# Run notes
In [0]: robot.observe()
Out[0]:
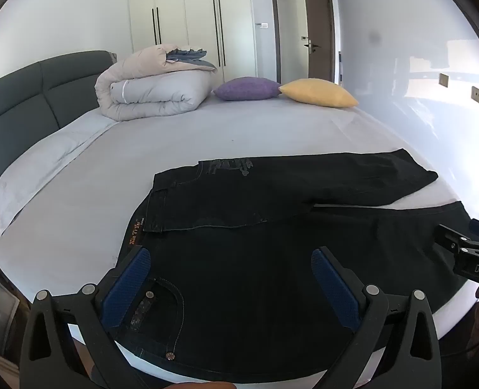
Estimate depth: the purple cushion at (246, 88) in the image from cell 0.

0.592 m

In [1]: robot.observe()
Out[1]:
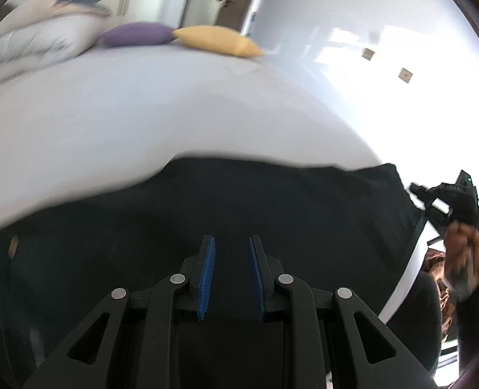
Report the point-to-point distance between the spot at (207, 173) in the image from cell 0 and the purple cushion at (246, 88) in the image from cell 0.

0.499 m

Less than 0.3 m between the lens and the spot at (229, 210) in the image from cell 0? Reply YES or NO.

YES

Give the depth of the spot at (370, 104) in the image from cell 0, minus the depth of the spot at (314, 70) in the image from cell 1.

0.298 m

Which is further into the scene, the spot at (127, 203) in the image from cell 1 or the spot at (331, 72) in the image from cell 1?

the spot at (331, 72) in the image from cell 1

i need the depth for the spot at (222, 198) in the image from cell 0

0.184 m

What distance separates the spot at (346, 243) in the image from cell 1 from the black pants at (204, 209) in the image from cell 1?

0.186 m

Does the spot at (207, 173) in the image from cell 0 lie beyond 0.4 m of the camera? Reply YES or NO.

NO

